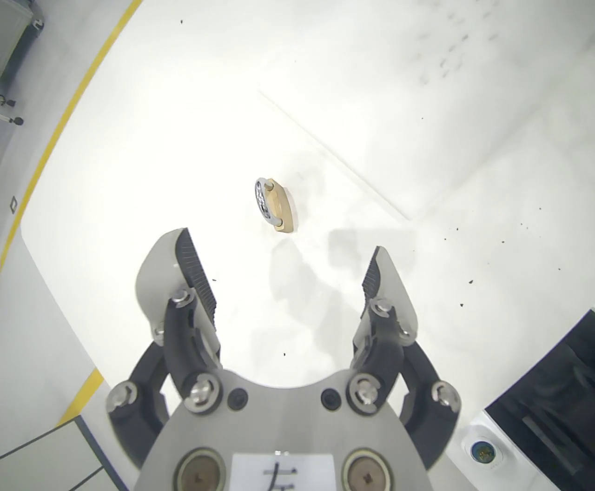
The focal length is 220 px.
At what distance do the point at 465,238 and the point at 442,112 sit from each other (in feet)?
0.351

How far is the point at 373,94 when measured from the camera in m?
0.192

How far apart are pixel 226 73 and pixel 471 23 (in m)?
0.235

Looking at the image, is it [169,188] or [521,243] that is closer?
[521,243]

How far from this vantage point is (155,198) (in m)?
0.258

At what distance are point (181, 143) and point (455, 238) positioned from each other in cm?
29.1

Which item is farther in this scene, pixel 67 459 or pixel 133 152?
pixel 67 459

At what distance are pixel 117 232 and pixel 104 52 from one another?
6.394 ft

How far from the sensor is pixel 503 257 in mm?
172

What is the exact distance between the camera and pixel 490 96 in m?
0.167

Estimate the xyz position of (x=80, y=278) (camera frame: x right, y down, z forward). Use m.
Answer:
(-0.290, 0.045, 0.294)

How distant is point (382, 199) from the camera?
0.194 meters

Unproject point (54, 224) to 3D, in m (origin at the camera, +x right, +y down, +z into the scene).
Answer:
(-0.350, -0.033, 0.309)

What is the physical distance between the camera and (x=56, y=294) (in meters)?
0.309

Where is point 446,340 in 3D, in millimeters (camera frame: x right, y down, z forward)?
(135, 81, 185)

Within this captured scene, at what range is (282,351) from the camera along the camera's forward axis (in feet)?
0.728

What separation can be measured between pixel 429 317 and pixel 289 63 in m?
0.272

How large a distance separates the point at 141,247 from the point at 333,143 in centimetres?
24.7

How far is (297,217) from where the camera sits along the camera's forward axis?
8.44 inches

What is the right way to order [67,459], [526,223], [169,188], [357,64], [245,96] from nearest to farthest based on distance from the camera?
[526,223] → [357,64] → [245,96] → [169,188] → [67,459]

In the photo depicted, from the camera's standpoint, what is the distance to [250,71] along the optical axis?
225mm

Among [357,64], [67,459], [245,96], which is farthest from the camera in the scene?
[67,459]
